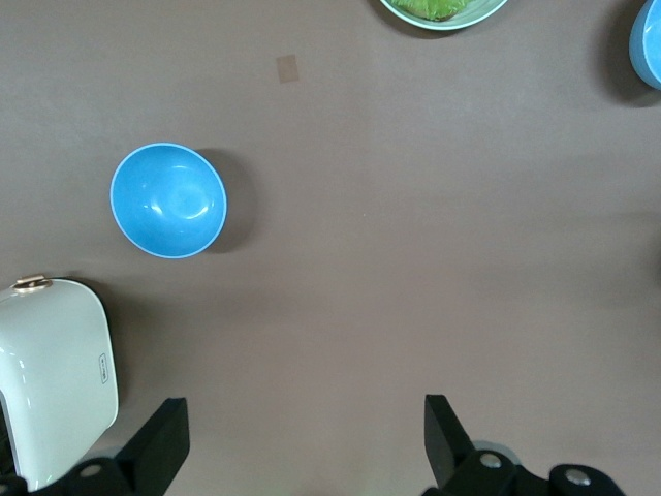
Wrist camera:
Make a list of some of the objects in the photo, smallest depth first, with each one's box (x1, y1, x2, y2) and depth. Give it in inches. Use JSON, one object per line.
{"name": "white toaster", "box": [0, 276, 118, 491], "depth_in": 17.7}
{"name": "blue bowl", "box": [111, 143, 227, 258], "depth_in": 20.0}

